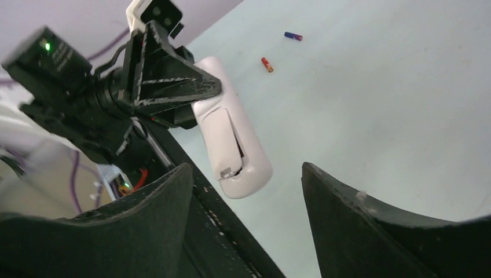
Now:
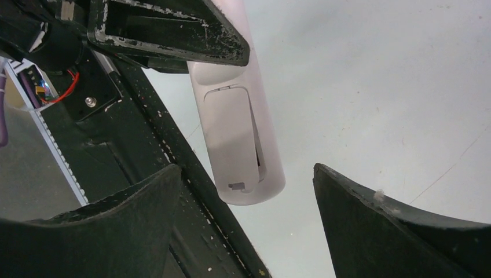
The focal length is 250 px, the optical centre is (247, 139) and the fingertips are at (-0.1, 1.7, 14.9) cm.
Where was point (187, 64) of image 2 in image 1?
[192, 108]
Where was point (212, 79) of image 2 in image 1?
[205, 110]
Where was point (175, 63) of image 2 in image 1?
[188, 114]
